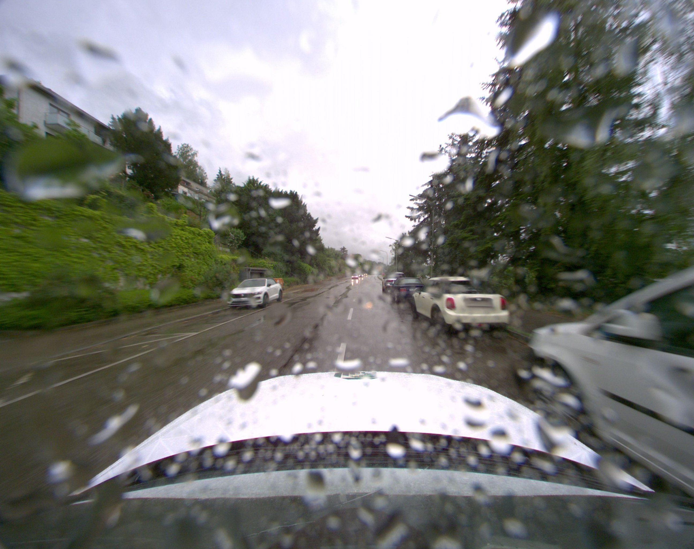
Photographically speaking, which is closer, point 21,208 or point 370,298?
point 21,208

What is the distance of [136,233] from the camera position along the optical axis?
12263 millimetres

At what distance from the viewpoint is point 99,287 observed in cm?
857

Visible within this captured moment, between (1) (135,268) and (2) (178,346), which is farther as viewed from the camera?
(1) (135,268)

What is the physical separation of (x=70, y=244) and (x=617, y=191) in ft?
58.4

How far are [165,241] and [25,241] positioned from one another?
5818mm

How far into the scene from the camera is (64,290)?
7.66 metres

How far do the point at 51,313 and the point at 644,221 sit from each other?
1505cm

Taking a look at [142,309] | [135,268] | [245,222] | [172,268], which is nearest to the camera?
[142,309]

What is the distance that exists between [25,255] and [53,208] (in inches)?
71.8

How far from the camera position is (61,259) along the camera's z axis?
9231 millimetres

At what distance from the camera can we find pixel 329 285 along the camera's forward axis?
36614 millimetres

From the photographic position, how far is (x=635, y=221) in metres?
6.99

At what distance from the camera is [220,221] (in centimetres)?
3314

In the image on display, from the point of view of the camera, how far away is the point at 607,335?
2022 millimetres

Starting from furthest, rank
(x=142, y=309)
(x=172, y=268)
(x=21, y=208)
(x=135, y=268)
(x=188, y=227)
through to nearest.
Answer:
1. (x=188, y=227)
2. (x=172, y=268)
3. (x=135, y=268)
4. (x=142, y=309)
5. (x=21, y=208)

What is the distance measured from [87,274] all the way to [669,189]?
15805mm

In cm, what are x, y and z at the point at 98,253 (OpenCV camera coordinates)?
(-1024, -77, 1047)

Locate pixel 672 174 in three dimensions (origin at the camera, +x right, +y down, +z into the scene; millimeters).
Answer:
(6788, -2043, 5493)

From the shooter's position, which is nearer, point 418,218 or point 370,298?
point 370,298

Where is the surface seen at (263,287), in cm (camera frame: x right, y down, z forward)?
(-442, 73, 1305)

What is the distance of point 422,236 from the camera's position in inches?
1193

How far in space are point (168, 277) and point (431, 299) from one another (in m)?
12.7
